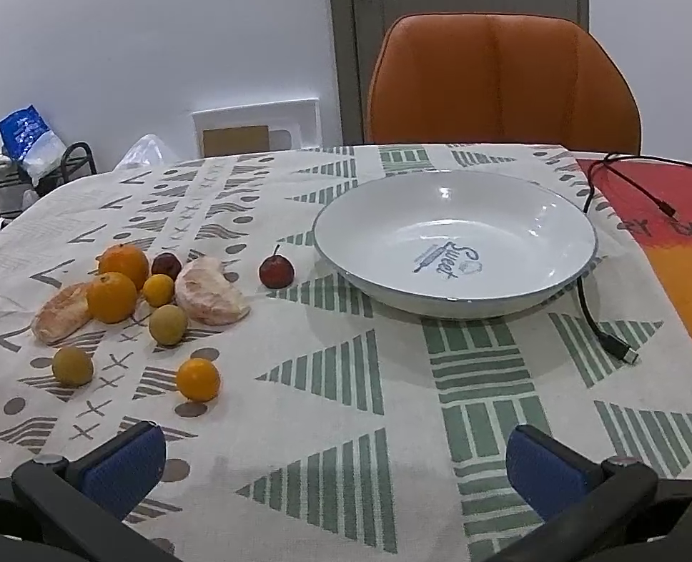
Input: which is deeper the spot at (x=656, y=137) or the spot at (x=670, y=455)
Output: The spot at (x=656, y=137).
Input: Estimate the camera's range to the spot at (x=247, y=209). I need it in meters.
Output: 0.505 metres.
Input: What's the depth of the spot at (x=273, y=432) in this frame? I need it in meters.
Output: 0.270 metres.
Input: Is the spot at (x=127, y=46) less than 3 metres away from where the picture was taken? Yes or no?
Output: Yes.
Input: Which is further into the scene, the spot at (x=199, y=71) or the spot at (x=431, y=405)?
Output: The spot at (x=199, y=71).
